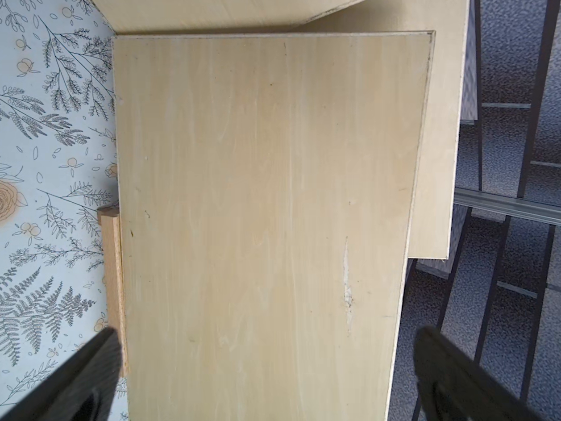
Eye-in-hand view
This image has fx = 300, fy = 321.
| distance from fingertips to the plywood board @ x=269, y=130 | 201 millimetres |
| distance from fingertips to the wooden easel strip @ x=109, y=214 | 309 millimetres |
